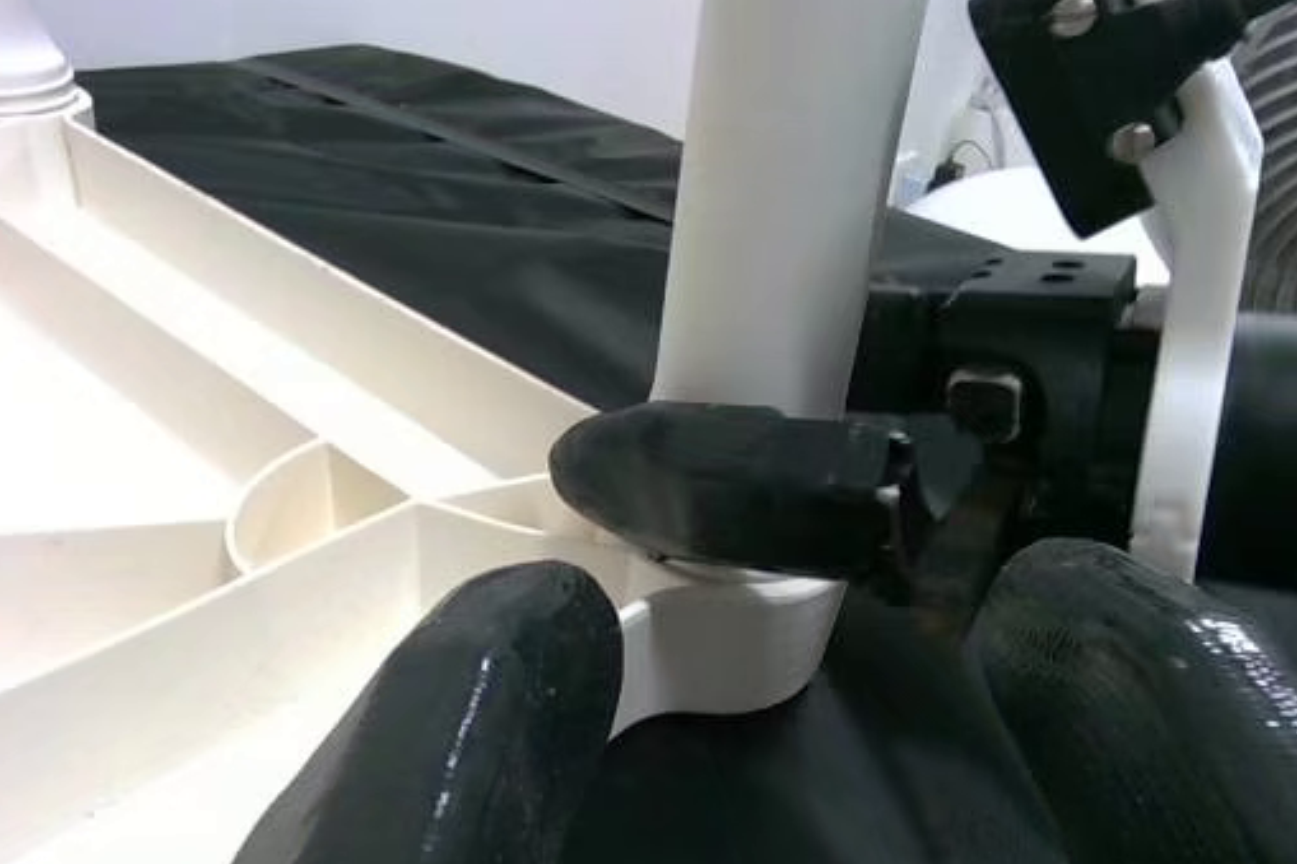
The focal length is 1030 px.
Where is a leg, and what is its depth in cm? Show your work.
Pixel: (796, 172)
Edge pixels: (687, 142), (889, 168)
Size in the image = sqrt((889 - 687)**2 + (168 - 142)**2) = 204 px
True size ~ 3.2 cm
Distance = focal length * true size / size in the image = 1030 * 3.2 / 204 = 16.2 cm
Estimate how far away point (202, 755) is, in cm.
15.2
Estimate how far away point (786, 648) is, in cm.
18.7
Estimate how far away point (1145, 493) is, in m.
0.143
